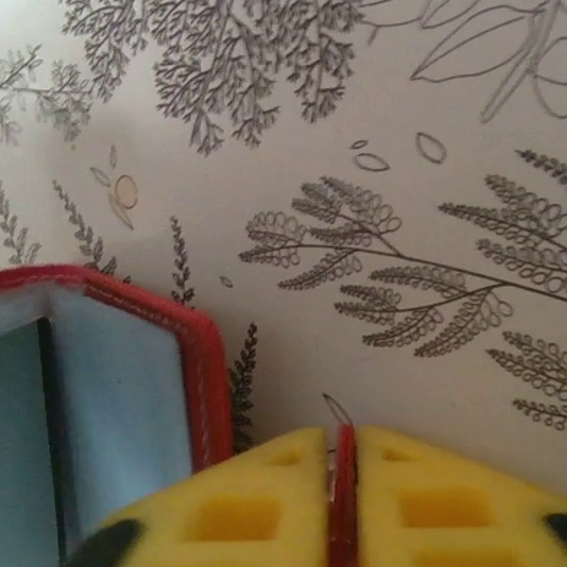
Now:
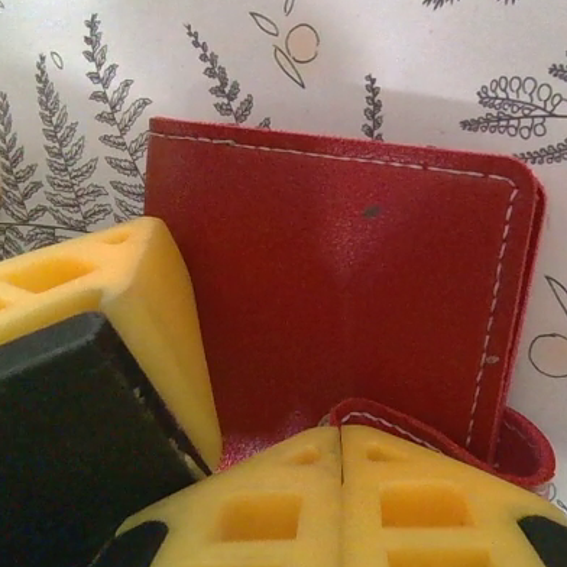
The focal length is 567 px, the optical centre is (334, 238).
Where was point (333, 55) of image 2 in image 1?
[147, 200]
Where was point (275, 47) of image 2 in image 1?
[110, 195]
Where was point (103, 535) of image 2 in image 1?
on the gripper
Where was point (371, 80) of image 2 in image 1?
[174, 221]
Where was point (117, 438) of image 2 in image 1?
moved
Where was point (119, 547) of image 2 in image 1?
on the gripper
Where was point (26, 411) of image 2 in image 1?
out of view
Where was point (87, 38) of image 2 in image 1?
out of view
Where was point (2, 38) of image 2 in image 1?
out of view
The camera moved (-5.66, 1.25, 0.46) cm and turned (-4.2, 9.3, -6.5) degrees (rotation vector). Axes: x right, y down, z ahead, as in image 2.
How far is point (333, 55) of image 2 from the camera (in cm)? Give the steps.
Match in image 1: (147, 200)
Lens distortion: small
With the camera's turn undone = (147, 200) rotated by (4.2, -9.3, 6.5) degrees = (45, 126)
Shift in x = 45 - 333 = -288 px
Pixels from centre = 45 - 334 = -289 px
Depth = (focal length × move right - pixels from centre × move ahead) / shift = (567 × (-5.66) - (-289) × 0.46) / (-288) = (-3209.22 - (-132.94)) / (-288) = -3076.28 / (-288) = 10.7 cm
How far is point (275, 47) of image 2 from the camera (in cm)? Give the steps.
Match in image 1: (110, 195)
Lens distortion: small
With the camera's turn undone = (110, 195) rotated by (4.2, -9.3, 6.5) degrees = (2, 114)
Shift in x = 2 - 275 = -273 px
Pixels from centre = 2 - 334 = -332 px
Depth = (focal length × move right - pixels from centre × move ahead) / shift = (567 × (-5.66) - (-332) × 0.46) / (-273) = (-3209.22 - (-152.72)) / (-273) = -3056.5 / (-273) = 11.2 cm
